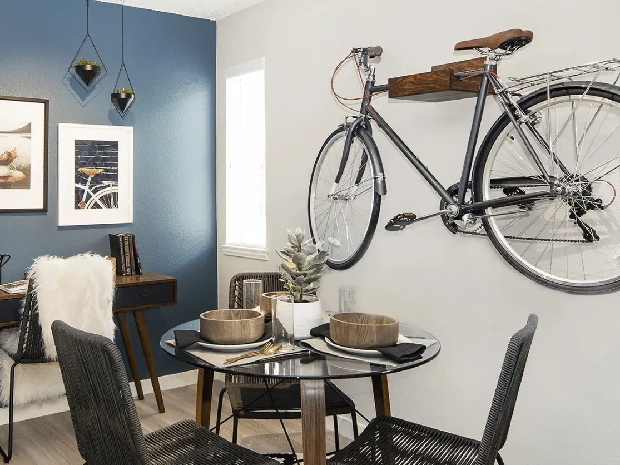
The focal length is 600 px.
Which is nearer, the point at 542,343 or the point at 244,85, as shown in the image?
the point at 542,343

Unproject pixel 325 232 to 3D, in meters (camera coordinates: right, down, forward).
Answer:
(0.08, 0.00, 3.38)

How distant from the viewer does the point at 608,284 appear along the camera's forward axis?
2195 mm

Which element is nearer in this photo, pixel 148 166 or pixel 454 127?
pixel 454 127

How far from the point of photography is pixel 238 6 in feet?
12.7

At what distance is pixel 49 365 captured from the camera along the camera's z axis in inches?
125

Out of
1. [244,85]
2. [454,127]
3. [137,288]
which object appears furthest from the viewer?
[244,85]

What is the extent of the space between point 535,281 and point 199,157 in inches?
98.4

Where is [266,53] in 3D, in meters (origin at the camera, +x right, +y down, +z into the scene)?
(-0.28, -1.12, 3.76)

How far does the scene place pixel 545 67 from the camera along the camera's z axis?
2403 mm

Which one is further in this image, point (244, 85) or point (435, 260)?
point (244, 85)

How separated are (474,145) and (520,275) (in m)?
0.55

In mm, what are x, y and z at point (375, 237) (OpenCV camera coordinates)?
(329, 25, 3097)

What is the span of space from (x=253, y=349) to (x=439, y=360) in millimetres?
1160

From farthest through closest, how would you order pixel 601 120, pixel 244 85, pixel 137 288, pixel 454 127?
pixel 244 85 > pixel 137 288 > pixel 454 127 > pixel 601 120

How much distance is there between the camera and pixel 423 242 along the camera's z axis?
9.38 feet

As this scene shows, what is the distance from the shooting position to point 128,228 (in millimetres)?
3817

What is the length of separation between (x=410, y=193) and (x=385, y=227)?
218 millimetres

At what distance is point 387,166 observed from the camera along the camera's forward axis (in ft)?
9.91

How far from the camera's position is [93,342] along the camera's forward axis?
148cm

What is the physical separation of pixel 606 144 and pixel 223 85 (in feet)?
8.64

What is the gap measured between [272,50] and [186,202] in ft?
3.80

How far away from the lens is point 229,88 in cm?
413
